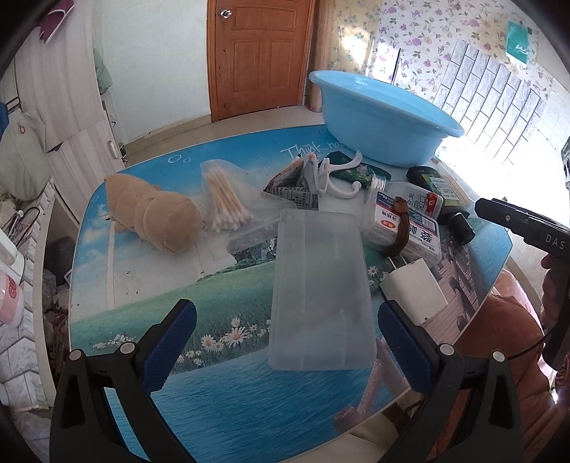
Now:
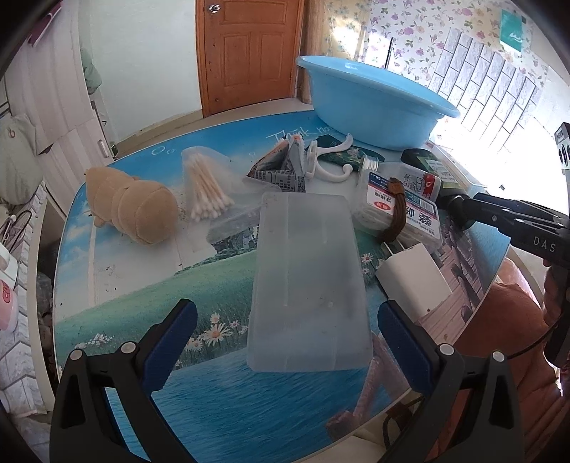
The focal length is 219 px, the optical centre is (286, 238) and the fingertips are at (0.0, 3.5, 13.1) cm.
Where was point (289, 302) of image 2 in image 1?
[306, 308]
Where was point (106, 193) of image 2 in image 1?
[128, 201]
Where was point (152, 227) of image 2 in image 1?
[178, 237]
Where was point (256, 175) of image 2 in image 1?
[273, 190]
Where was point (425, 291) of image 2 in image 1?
[424, 302]
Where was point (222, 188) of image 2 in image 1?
[242, 202]
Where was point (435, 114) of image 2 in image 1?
[440, 134]
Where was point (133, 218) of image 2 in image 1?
[160, 228]
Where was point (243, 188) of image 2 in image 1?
[262, 203]
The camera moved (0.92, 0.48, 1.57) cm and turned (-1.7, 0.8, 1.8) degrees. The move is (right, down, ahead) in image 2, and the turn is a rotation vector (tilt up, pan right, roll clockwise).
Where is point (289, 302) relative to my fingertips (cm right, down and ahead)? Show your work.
Same point in image 1: (306, 308)
Lens distortion: small
Without the rotation = (306, 308) rotated by (1.7, -0.8, -1.8) degrees = (305, 300)
Disparity in x = 305 − 289 = 16 px
Pixels from centre = 305 − 286 = 19 px
Depth = (focal length × move right − pixels from centre × move ahead) / disparity = (219 × 0.92 − 19 × 1.57) / 16 = (201.48 − 29.83) / 16 = 171.65 / 16 = 10.7 cm
Right of the camera = (x − centre x) × depth / focal length = (289 − 286) × 10.7 / 219 = 0.1 cm
Down from the camera = (y − centre y) × depth / focal length = (302 − 238) × 10.7 / 219 = 3.1 cm
From the fingertips = (right, down, depth) − fingertips = (0.1, 3.1, 10.7) − (0.0, 3.5, 13.1) = (0.1, -0.4, -2.4) cm
Between the fingers? yes
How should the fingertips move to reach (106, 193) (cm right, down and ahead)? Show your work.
Same point in image 1: (128, 201)
Lens distortion: too large to triangulate
Estimated depth ≈ 12.6 cm
Right of the camera ≈ -14.1 cm
Down from the camera ≈ -3.5 cm
From the fingertips = (right, down, depth) − fingertips = (-14.1, -3.5, 12.6) − (0.0, 3.5, 13.1) = (-14.1, -7.0, -0.5) cm
Between the fingers? no
